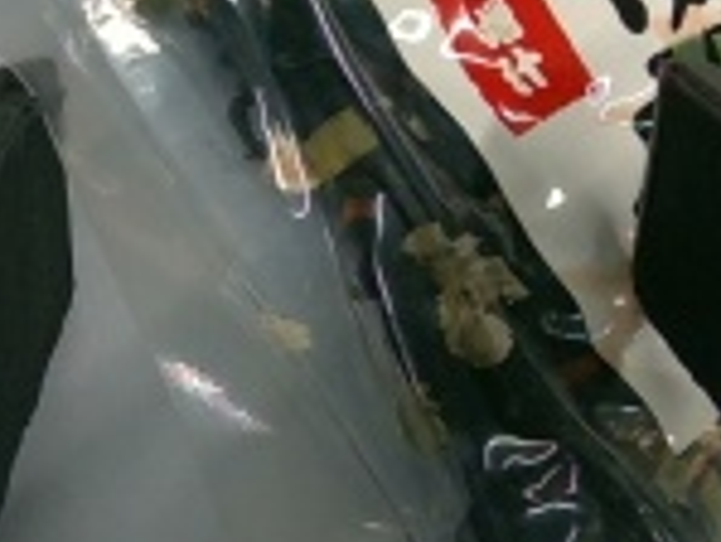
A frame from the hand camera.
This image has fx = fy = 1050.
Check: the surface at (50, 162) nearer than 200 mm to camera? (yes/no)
yes

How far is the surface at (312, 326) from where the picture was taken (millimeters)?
99

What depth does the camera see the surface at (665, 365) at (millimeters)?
108

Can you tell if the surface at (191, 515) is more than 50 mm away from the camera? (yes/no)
yes

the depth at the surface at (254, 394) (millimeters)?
102

